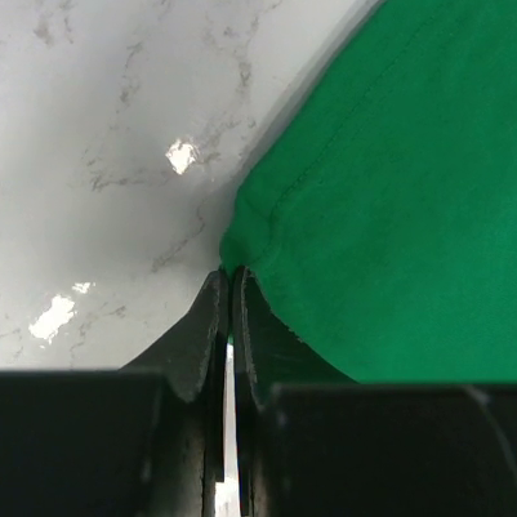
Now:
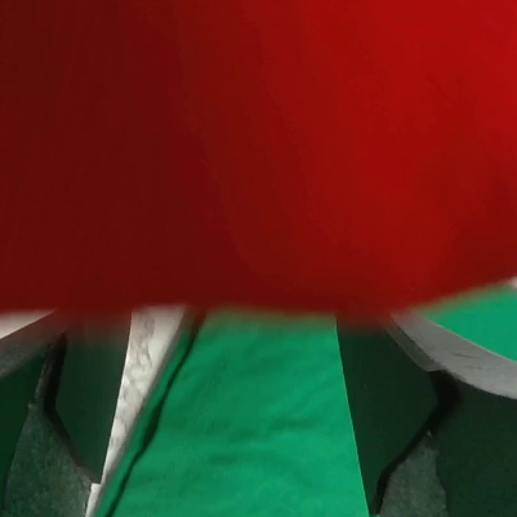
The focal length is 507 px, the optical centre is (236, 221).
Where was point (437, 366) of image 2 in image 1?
on the gripper
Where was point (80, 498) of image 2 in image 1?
on the gripper
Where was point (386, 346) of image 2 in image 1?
on the gripper
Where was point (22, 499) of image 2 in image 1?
on the gripper
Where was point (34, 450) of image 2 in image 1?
on the gripper
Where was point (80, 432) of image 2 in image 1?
on the gripper
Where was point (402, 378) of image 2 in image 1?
on the gripper
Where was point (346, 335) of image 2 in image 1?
on the gripper
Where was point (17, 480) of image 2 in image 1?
on the gripper
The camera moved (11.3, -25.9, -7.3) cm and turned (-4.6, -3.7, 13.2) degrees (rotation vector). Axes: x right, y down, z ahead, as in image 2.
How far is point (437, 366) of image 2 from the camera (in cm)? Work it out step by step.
Same point in image 1: it moves with the camera, so can't triangulate
Depth by eye ≈ 7.9 cm
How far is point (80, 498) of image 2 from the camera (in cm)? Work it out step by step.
Same point in image 1: it moves with the camera, so can't triangulate
Depth by eye ≈ 10.1 cm
